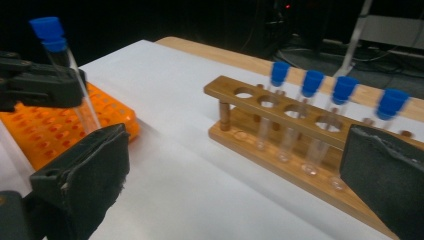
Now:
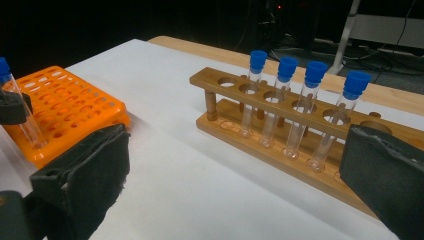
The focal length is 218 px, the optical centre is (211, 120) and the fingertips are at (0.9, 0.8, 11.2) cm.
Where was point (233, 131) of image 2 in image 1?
[247, 143]
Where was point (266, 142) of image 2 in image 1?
[283, 156]
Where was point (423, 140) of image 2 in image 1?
out of view
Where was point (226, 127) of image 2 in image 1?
[240, 138]
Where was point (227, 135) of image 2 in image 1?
[241, 147]
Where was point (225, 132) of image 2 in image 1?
[239, 143]
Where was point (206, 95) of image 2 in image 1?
[220, 105]
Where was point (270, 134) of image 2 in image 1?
[288, 148]
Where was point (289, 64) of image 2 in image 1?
[315, 79]
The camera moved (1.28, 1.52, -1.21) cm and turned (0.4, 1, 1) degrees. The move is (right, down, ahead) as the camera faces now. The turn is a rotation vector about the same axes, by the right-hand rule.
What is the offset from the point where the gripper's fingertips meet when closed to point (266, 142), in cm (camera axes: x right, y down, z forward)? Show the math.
Match in image 1: (283, 156)
Lens distortion: small
With the camera's turn undone = (283, 156) rotated by (-0.4, -1, -1) degrees = (280, 156)
Shift in x = 280 - 266 = 14 px
Pixels from centre = 280 - 211 = 69 px
Depth = (focal length × move right - pixels from centre × move ahead) / shift = (218 × 1.28 - 69 × (-1.21)) / 14 = (279.04 - (-83.49)) / 14 = 362.53 / 14 = 25.9 cm
Right of the camera = (x - centre x) × depth / focal length = (266 - 211) × 25.9 / 218 = 6.5 cm
Down from the camera = (y - centre y) × depth / focal length = (142 - 120) × 25.9 / 218 = 2.6 cm
From the fingertips = (right, down, depth) - fingertips = (6.5, 2.6, 25.9) - (0.9, 0.8, 11.2) = (5.6, 1.8, 14.7) cm
If I closed now, would that point be between the fingertips? no
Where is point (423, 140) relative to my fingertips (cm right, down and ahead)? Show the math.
Match in image 1: out of view, so can't triangulate
Estimated depth ≈ 16.6 cm
Right of the camera ≈ 16.3 cm
Down from the camera ≈ 1.6 cm
From the fingertips = (right, down, depth) - fingertips = (16.3, 1.6, 16.6) - (0.9, 0.8, 11.2) = (15.4, 0.8, 5.4) cm
If I closed now, would that point be between the fingertips? no
